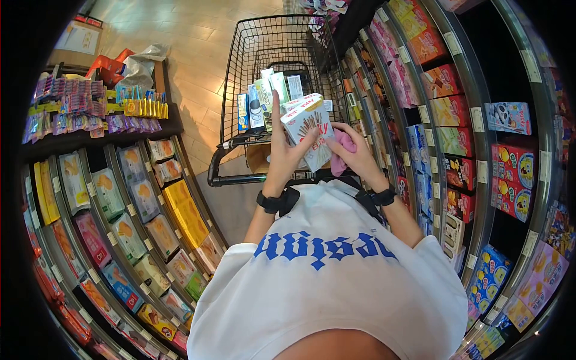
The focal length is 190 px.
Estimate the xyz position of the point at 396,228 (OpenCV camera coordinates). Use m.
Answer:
(0.231, 0.105, 0.392)

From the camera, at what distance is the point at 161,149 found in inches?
41.95

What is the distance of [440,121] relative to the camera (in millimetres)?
468

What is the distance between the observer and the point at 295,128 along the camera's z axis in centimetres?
31.8

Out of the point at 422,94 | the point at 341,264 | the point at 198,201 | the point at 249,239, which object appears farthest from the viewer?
the point at 198,201

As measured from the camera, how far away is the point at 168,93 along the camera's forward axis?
3.828 ft

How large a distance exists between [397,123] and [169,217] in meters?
1.47

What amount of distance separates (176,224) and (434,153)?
152.3cm

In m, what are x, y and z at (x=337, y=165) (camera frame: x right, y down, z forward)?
(0.083, -0.044, 0.420)

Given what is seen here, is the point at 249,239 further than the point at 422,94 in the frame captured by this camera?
No

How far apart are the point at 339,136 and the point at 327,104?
0.41 metres

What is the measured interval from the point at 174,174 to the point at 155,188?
257 millimetres

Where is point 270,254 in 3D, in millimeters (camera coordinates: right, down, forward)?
(-49, 113, 281)

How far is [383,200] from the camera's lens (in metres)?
0.39

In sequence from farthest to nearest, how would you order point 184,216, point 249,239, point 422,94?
point 184,216 > point 422,94 > point 249,239

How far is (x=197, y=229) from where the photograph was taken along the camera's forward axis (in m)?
1.27

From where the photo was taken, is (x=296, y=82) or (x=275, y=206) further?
(x=296, y=82)

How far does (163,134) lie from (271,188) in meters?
1.30

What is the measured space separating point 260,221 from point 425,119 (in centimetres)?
63.8

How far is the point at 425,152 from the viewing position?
603mm

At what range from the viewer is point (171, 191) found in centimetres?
110.6

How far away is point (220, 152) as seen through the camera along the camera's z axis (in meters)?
0.55

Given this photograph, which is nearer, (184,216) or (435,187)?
(435,187)
